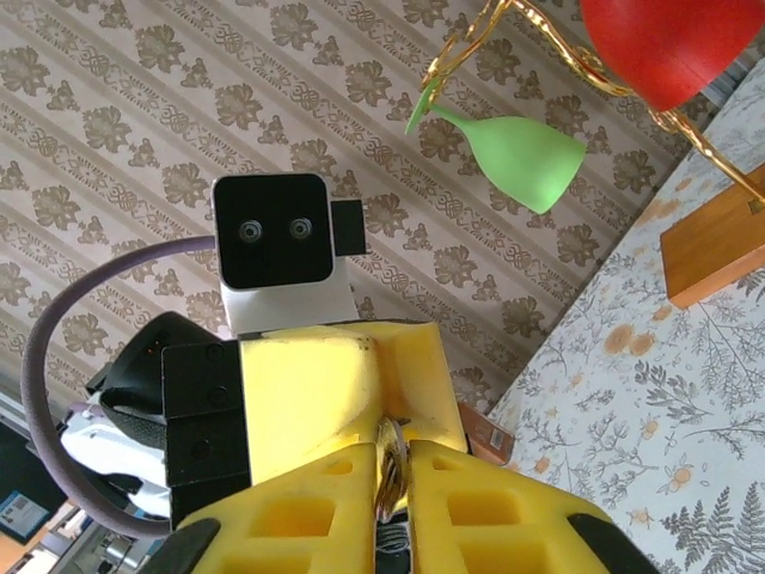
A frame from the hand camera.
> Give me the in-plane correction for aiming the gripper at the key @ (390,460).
left by 0 millimeters and up by 6 millimeters
